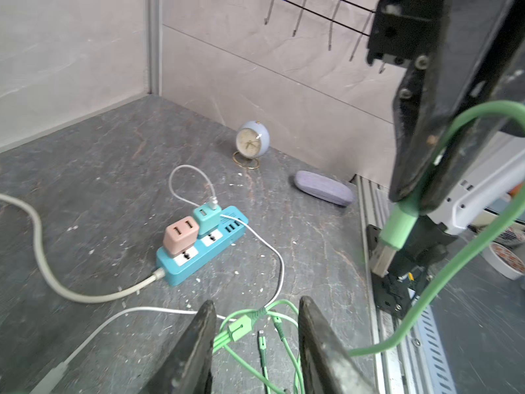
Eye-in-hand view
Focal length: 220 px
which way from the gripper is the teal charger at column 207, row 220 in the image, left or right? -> left
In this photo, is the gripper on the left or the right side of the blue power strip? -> right
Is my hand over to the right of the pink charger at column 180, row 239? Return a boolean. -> true
